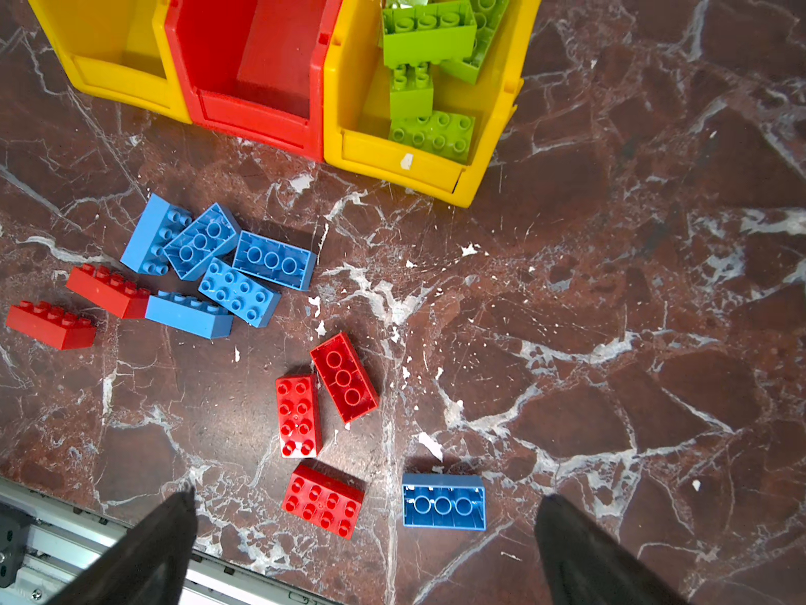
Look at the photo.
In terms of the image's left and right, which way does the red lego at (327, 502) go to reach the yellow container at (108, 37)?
Left.
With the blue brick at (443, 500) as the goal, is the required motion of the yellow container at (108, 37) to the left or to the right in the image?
Right.
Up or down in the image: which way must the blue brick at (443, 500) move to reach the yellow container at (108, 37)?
Up.
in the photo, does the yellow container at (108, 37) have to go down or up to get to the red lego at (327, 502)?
Down.
